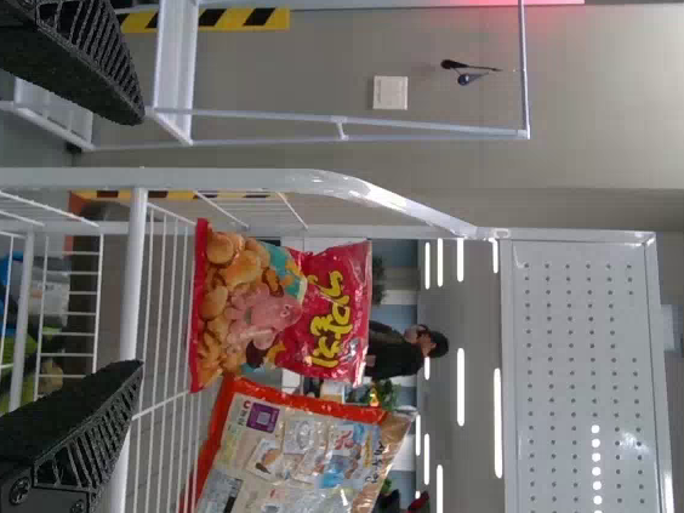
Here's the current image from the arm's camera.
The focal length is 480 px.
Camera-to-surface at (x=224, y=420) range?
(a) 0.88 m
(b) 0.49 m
(b)
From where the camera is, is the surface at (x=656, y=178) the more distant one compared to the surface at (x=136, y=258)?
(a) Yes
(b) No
(a)
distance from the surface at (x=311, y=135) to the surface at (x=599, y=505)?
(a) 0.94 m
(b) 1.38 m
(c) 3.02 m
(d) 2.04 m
(b)
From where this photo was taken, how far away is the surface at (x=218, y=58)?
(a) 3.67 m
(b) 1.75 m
(b)
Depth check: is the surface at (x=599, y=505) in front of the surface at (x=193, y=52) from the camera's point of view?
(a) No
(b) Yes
(b)
